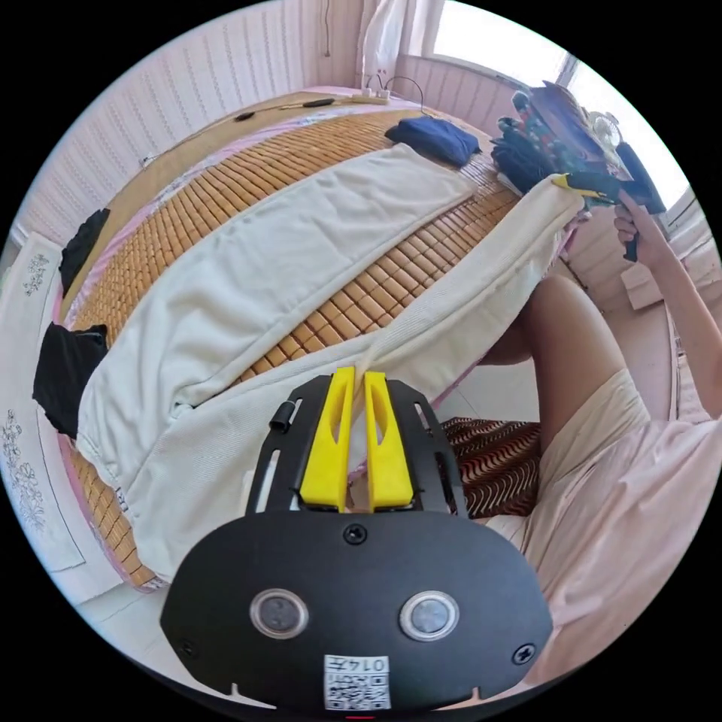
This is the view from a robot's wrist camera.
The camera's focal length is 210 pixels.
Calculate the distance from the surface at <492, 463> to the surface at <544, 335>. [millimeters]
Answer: 295
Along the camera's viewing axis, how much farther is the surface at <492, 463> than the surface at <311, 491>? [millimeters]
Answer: 309
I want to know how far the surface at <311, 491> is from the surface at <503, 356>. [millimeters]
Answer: 665
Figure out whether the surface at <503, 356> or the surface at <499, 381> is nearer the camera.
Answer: surface at <503, 356>
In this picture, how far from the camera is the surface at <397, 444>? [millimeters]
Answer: 78
